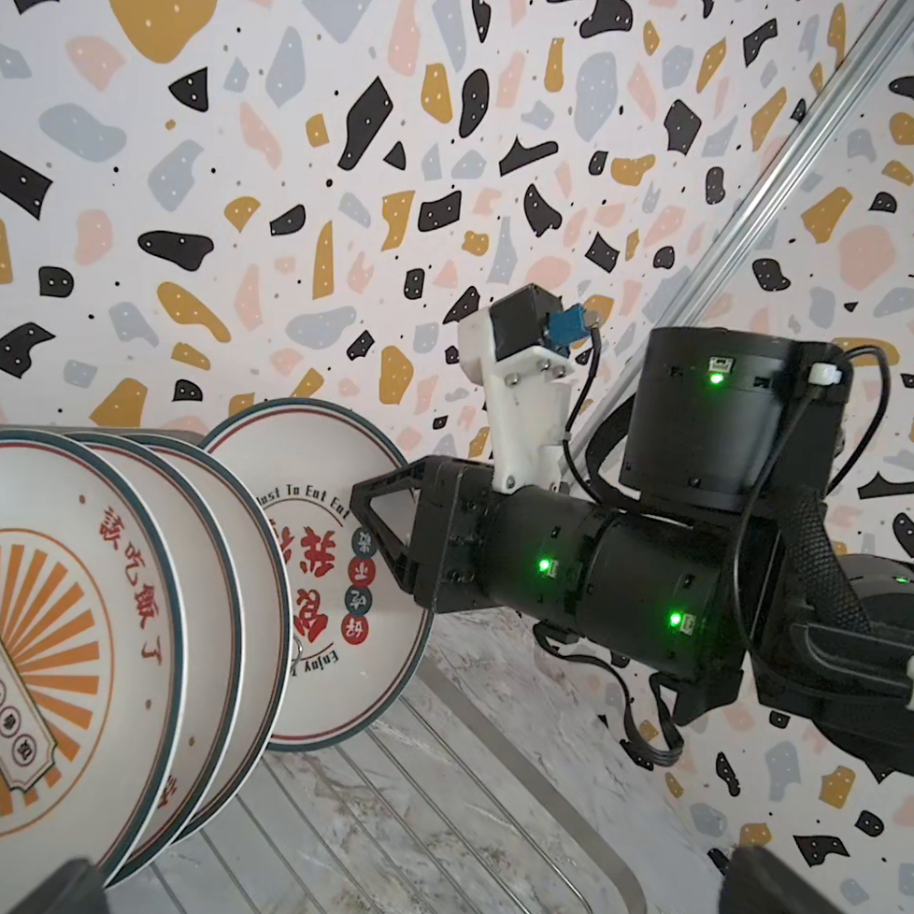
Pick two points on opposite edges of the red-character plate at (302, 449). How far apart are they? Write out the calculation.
Real size ~ 18.7 cm
Edge pixels: (293, 399), (363, 726)
Size in the image = sqrt((363 - 293)**2 + (726 - 399)**2) = 334 px
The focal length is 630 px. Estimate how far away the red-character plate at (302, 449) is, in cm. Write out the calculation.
Distance = focal length * real size / size in the image = 630 * 18.7 / 334 = 35.3 cm
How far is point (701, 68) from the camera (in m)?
0.589
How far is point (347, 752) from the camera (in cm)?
46.1
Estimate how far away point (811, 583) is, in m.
0.214
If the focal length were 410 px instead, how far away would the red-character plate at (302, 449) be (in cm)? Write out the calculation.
Distance = focal length * real size / size in the image = 410 * 18.7 / 334 = 23.0 cm
